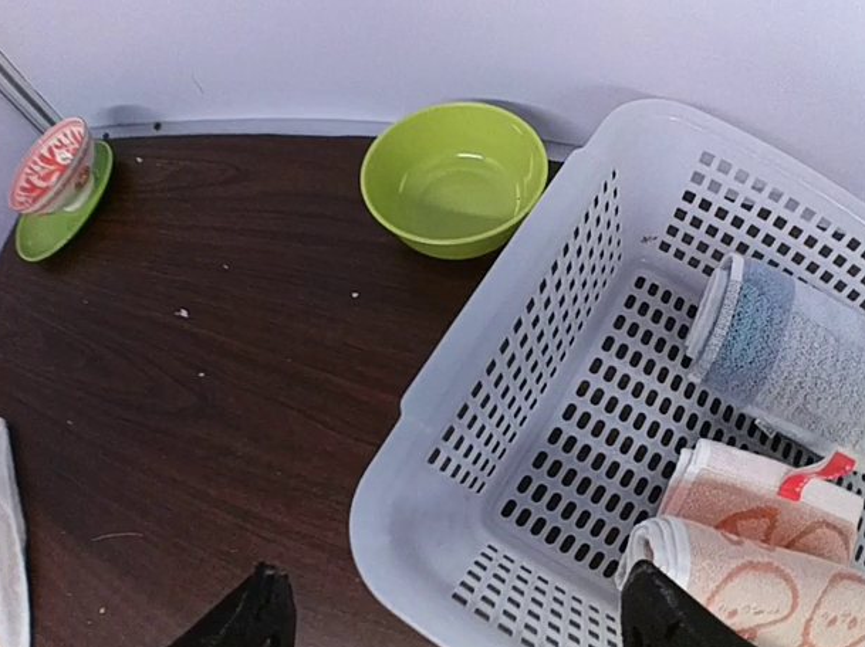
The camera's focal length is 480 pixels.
Only counting the approach direction, the small red tag is forward of the fingertip plane by 74 mm.
In the camera picture, the jaws need to travel toward the patterned towel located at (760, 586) by going down.
Distance from the claw tips to the white slotted basket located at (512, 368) is estimated at 125 mm.
The left/right gap between the gripper fingers and the patterned towel measures 134 mm to the right.
Seen from the camera, the patterned towel lies at a depth of 159 mm.
The side offset from the fingertips to the small red tag works out to 172 mm to the right.
